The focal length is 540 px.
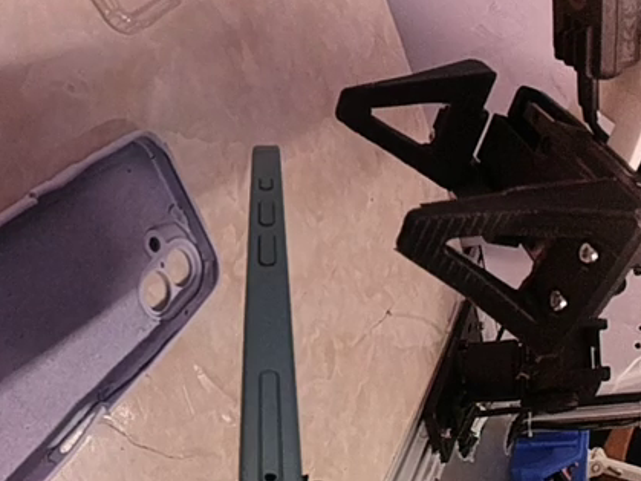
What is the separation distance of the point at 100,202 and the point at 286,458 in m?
0.15

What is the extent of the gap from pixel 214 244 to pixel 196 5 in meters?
0.12

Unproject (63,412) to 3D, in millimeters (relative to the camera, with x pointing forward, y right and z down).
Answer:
(162, -86, 59)

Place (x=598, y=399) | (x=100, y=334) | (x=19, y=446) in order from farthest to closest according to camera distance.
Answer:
1. (x=598, y=399)
2. (x=100, y=334)
3. (x=19, y=446)

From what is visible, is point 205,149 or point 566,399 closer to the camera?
point 205,149

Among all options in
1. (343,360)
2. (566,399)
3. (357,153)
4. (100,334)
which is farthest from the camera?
(566,399)

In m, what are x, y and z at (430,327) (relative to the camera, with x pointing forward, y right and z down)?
(0.495, 0.103, 0.080)

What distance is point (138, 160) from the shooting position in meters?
0.21

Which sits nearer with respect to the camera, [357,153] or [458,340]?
[357,153]

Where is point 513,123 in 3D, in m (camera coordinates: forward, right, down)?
(0.251, 0.095, -0.057)

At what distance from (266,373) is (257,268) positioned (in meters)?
0.03

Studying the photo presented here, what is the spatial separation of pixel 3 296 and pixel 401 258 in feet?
1.12

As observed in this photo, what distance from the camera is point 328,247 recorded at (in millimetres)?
340

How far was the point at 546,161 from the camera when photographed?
8.31 inches

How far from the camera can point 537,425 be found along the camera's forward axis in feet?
2.49

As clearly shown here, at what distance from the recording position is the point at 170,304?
0.21 m

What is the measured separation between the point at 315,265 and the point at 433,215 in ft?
0.55

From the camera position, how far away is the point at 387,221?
17.09 inches

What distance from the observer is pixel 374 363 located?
0.38 meters

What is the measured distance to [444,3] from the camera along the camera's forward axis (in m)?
0.58

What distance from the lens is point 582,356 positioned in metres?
0.45

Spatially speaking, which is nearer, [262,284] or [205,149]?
[262,284]

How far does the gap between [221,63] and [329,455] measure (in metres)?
0.23
